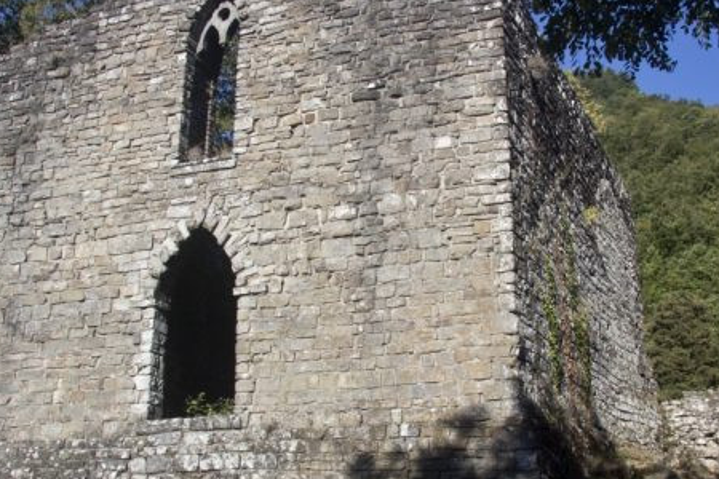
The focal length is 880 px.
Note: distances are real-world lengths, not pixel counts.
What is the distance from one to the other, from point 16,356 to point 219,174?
326 cm

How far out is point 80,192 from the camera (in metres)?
11.2

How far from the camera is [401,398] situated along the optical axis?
8.79 meters

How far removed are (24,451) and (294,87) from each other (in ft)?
17.1

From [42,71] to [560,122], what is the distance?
7.00 metres

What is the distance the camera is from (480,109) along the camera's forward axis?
961 centimetres

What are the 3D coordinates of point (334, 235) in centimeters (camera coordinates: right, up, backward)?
(-26, 4, -969)

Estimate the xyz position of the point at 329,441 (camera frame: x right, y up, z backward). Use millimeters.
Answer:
(-296, -2056, -8905)

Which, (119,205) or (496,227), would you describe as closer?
(496,227)

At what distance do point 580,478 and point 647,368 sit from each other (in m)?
6.83

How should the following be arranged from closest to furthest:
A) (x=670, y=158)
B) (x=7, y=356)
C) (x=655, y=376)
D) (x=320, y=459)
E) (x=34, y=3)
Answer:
(x=320, y=459) → (x=7, y=356) → (x=655, y=376) → (x=34, y=3) → (x=670, y=158)

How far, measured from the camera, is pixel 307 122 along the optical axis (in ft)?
33.9

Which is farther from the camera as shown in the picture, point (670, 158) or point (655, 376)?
point (670, 158)

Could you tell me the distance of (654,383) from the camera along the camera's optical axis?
15686mm

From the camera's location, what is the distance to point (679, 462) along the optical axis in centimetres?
1449

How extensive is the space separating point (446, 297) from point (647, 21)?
3487 mm

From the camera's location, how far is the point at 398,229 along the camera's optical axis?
9.44m

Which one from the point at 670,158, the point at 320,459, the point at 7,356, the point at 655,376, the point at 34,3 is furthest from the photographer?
the point at 670,158

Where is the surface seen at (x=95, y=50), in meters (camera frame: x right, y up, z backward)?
(-3.45, 2.48, -11.88)

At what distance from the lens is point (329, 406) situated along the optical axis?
29.7 ft

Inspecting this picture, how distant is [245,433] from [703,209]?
21666mm

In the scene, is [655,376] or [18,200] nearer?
[18,200]

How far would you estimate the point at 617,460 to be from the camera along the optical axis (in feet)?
34.3
